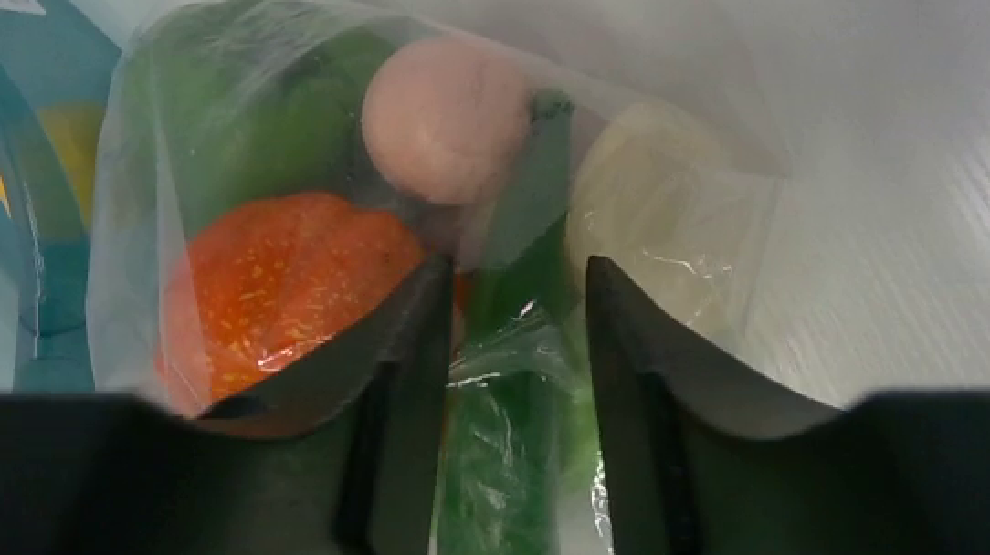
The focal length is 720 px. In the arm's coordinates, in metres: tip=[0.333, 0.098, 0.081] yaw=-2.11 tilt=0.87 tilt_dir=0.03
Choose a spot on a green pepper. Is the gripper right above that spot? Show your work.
Green pepper: at (501, 490)
Going straight down, the gripper lands at: (575, 245)
Error right in the picture ≈ -0.007 m
Error up in the picture ≈ -0.054 m
Picture right, in the arm's axes = (cos(yaw), sin(yaw)) = (cos(-2.11), sin(-2.11)) = (-0.513, -0.858)
Picture up, in the arm's axes = (-sin(yaw), cos(yaw)) = (0.858, -0.513)
Move = error right × picture right + error up × picture up = -0.007 × (-0.513, -0.858) + (-0.054) × (0.858, -0.513) = (-0.043, 0.034) m
Target = tip + move = (0.333, 0.098) + (-0.043, 0.034) = (0.290, 0.132) m
Length of the move = √((-0.043)² + 0.034²) = 0.055 m
Lined up (within 0.02 m)? 0.055 ≥ 0.02, so no
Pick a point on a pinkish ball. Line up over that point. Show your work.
Pinkish ball: at (448, 103)
Going straight down, the gripper lands at: (575, 245)
Error right in the picture ≈ -0.032 m
Error up in the picture ≈ 0.033 m
Picture right, in the arm's axes = (cos(yaw), sin(yaw)) = (cos(-2.11), sin(-2.11)) = (-0.513, -0.858)
Picture up, in the arm's axes = (-sin(yaw), cos(yaw)) = (0.858, -0.513)
Move = error right × picture right + error up × picture up = -0.032 × (-0.513, -0.858) + 0.033 × (0.858, -0.513) = (0.045, 0.011) m
Target = tip + move = (0.333, 0.098) + (0.045, 0.011) = (0.378, 0.109) m
Length of the move = √(0.045² + 0.011²) = 0.046 m
Already lined up (within 0.02 m)? 0.046 ≥ 0.02, so no
